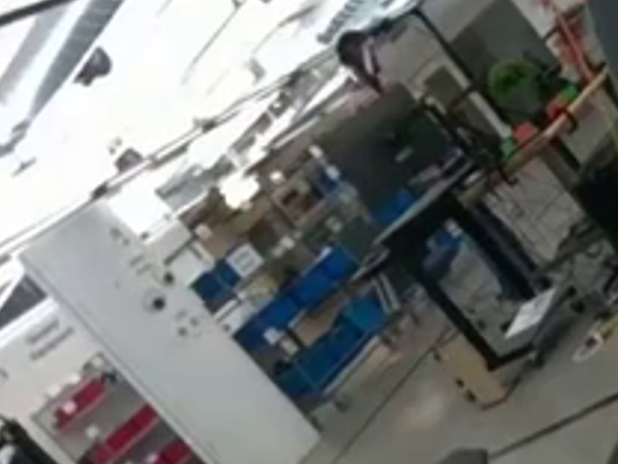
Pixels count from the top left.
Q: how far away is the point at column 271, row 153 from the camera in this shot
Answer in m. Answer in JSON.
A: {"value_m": 5.56}
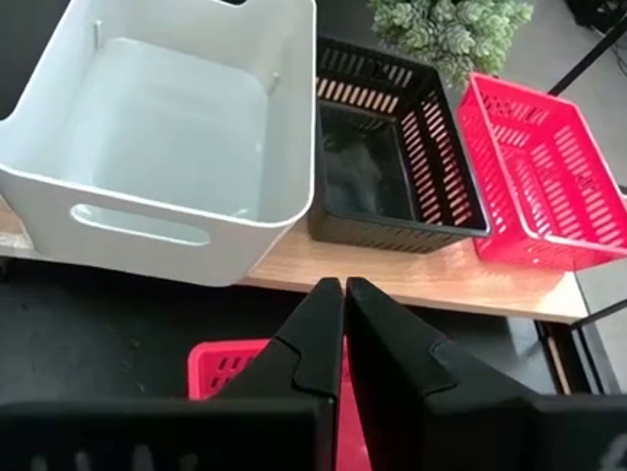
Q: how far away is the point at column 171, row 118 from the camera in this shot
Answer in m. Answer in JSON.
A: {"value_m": 0.32}
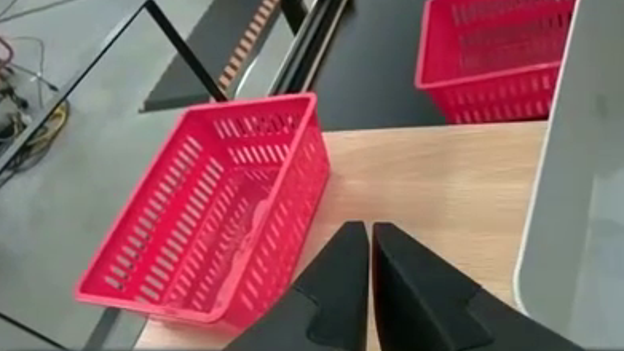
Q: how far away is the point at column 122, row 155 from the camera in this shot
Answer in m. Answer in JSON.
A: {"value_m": 2.29}
